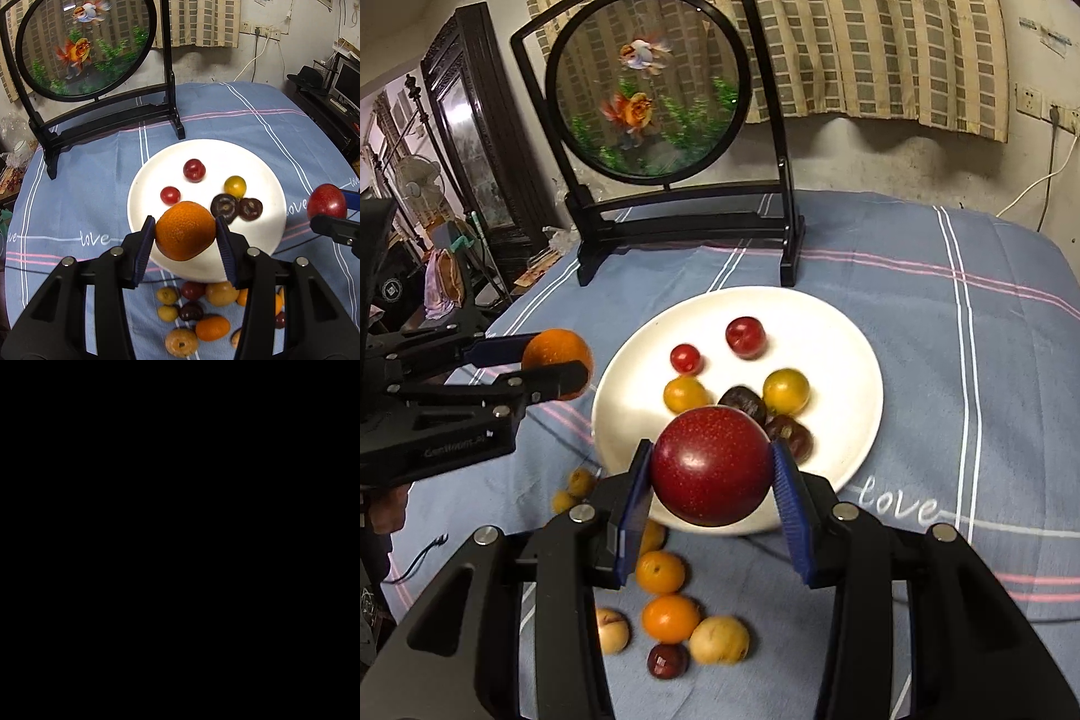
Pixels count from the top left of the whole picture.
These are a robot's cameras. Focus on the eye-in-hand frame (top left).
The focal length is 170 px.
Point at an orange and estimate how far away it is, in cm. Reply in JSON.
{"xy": [186, 231], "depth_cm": 10.3}
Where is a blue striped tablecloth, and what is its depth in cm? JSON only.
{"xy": [239, 125], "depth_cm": 39.8}
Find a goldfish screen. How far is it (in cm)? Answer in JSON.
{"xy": [85, 47], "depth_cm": 21.6}
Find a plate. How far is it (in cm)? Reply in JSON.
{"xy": [268, 177], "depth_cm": 28.3}
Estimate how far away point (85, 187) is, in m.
0.31
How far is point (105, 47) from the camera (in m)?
0.24
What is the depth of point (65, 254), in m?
0.22
